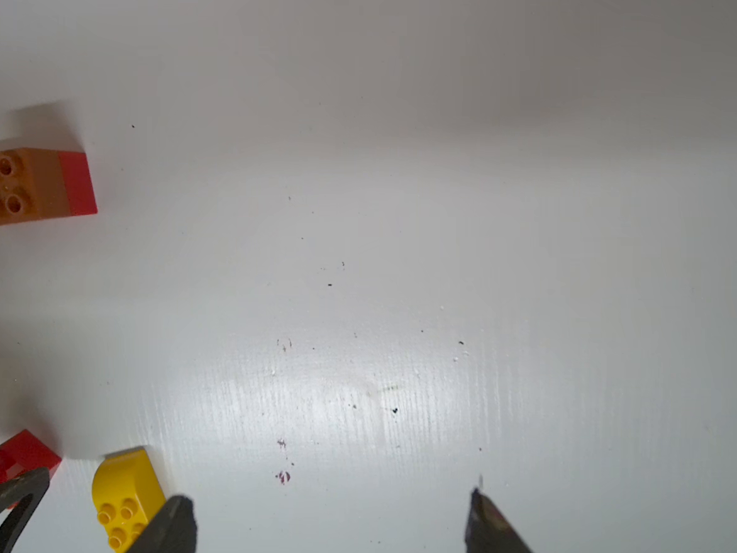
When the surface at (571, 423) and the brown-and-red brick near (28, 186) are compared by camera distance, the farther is the surface at (571, 423).
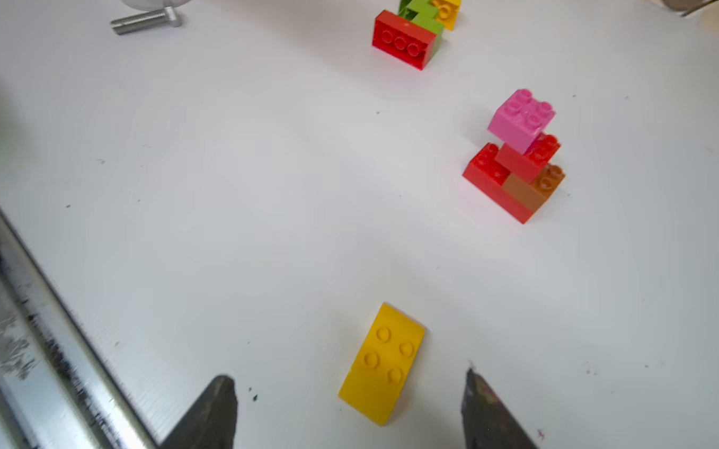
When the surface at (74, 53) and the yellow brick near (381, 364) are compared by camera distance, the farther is the surface at (74, 53).
